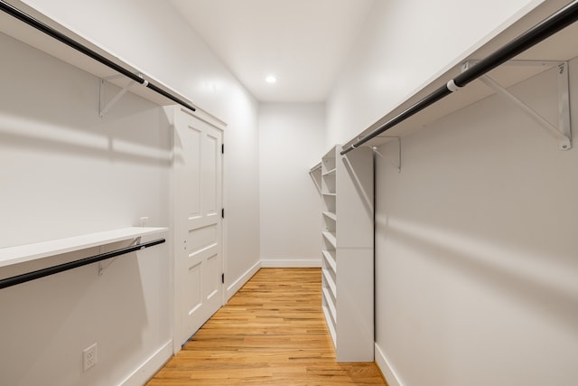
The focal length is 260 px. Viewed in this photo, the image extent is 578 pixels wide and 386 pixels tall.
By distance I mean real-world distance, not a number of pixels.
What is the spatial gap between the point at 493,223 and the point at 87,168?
1.91m

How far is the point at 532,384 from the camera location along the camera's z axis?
80 cm

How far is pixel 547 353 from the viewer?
750mm

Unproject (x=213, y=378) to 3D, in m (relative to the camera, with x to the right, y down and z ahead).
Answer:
(-0.55, 1.36, 1.94)

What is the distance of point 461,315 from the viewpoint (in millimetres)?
1119

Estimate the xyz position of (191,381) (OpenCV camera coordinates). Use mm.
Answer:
(-702, 1357, 1908)

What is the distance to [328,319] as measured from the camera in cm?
269

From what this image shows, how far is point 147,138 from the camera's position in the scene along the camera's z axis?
191 cm

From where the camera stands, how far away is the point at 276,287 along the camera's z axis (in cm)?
378

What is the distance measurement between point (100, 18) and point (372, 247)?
2.34 meters

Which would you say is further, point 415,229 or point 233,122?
point 233,122

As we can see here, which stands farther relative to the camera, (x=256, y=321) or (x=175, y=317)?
(x=256, y=321)

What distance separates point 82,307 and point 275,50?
2.95 m

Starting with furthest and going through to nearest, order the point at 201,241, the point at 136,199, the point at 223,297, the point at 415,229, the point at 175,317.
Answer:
the point at 223,297
the point at 201,241
the point at 175,317
the point at 136,199
the point at 415,229

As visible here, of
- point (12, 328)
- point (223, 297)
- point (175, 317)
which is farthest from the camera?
point (223, 297)

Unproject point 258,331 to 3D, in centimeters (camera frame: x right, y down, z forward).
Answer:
(-30, 136, 259)

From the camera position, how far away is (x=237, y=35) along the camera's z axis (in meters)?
2.72

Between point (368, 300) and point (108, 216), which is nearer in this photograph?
point (108, 216)

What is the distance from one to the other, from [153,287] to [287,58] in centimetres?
286

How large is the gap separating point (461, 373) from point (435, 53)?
4.75 feet

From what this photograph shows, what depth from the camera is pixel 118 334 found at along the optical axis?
1.66 m

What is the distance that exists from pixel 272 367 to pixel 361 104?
243 centimetres

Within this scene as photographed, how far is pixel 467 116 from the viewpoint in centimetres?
110
